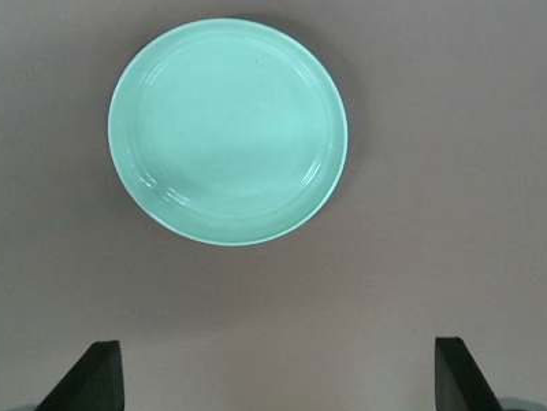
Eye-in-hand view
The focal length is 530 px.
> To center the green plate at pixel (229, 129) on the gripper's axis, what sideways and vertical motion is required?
left 2.3 inches; up 1.9 inches
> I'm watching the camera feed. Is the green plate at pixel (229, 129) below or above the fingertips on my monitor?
above
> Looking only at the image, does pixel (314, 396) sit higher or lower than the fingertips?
lower
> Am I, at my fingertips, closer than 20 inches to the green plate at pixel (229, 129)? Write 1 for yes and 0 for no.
1
